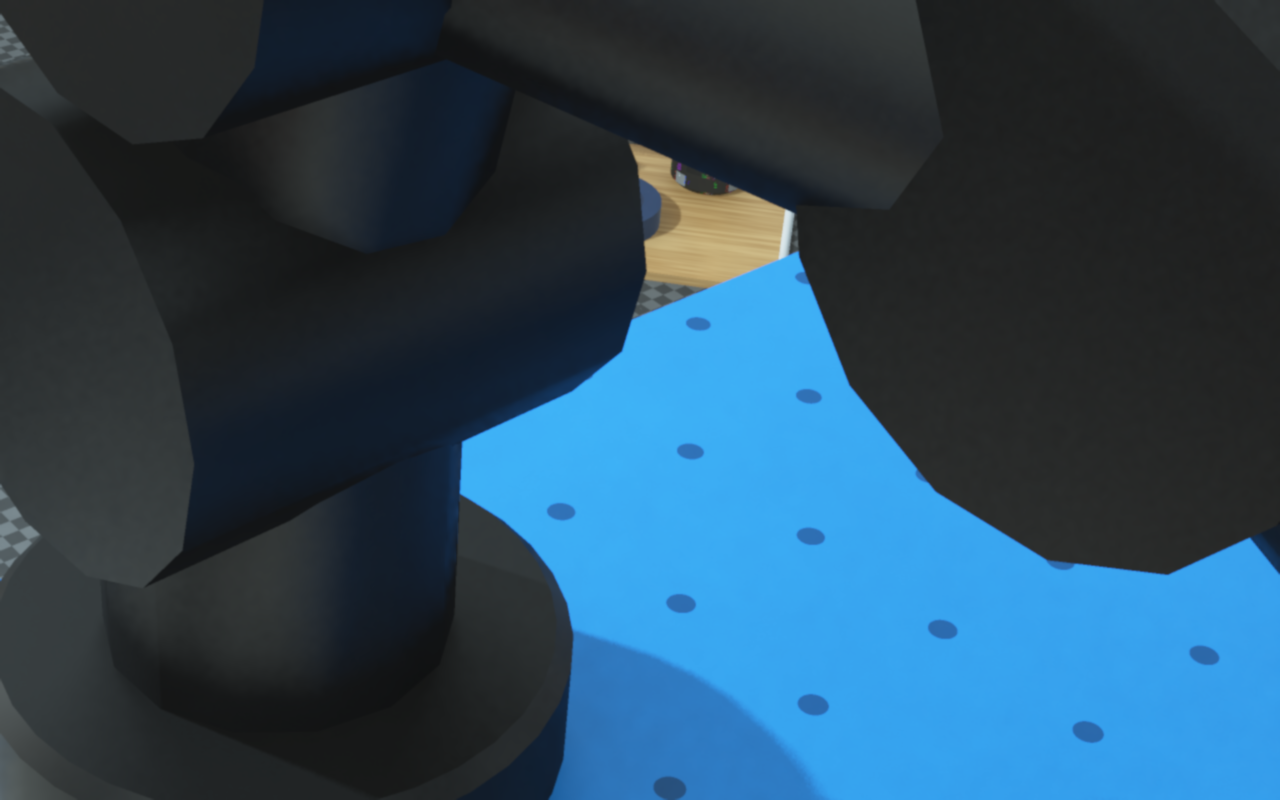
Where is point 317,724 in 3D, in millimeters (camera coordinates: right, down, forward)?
(-66, 67, 464)

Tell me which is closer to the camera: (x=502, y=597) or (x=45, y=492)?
(x=45, y=492)

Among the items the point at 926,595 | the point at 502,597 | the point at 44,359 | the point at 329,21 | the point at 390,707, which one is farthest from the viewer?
the point at 926,595

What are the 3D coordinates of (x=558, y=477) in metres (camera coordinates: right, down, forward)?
(-0.022, 0.021, 0.606)

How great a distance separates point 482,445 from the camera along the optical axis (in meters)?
0.61

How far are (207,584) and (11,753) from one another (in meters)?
0.06

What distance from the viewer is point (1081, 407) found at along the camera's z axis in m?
0.33

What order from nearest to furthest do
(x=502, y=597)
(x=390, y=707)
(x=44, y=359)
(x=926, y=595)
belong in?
(x=44, y=359), (x=390, y=707), (x=502, y=597), (x=926, y=595)

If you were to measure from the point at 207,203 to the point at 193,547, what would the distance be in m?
0.06

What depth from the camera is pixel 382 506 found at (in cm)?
44.2

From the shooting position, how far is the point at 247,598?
1.455ft

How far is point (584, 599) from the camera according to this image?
56.4 cm

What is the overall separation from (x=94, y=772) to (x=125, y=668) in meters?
0.03

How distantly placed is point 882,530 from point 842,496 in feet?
0.06

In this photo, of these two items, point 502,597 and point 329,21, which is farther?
point 502,597

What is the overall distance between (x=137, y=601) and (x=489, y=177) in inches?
4.65

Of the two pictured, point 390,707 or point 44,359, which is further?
point 390,707

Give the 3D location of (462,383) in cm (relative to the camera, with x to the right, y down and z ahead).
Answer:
(-3.4, -0.3, 42.5)

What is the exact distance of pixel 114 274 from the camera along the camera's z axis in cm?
37.9

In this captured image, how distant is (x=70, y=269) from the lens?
390 mm

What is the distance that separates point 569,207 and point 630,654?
15.7 cm

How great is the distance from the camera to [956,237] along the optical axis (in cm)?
33.2

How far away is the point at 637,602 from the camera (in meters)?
0.56
